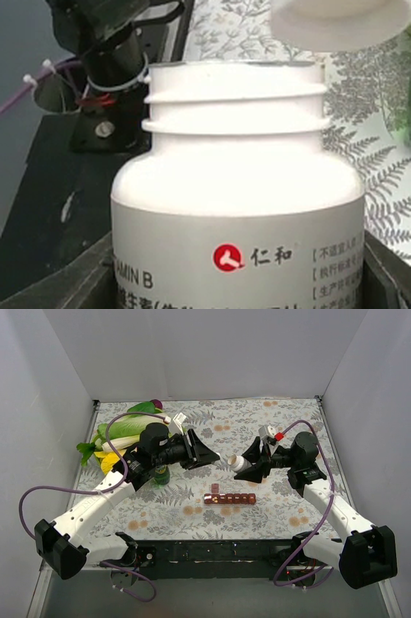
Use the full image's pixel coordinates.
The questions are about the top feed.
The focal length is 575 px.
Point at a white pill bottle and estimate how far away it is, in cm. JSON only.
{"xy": [237, 302], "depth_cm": 9.4}
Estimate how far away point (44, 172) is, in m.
0.540
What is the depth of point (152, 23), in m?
0.647
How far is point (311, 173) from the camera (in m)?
0.100
